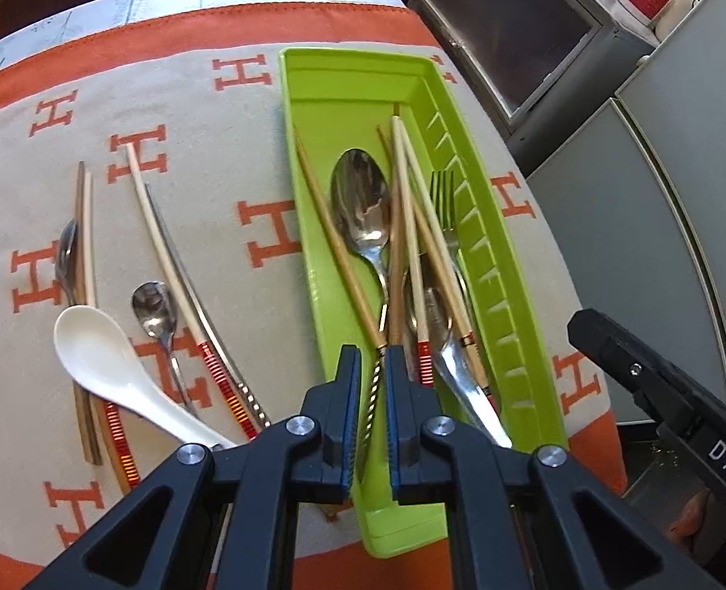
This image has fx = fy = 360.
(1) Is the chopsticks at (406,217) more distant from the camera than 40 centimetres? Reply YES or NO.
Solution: NO.
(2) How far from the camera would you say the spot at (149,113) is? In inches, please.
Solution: Approximately 8.2 inches.
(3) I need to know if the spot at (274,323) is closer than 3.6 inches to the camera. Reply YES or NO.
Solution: NO.
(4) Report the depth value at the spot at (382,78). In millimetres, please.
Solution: Approximately 236 millimetres.
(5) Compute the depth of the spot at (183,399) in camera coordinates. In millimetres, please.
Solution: Approximately 169 millimetres.
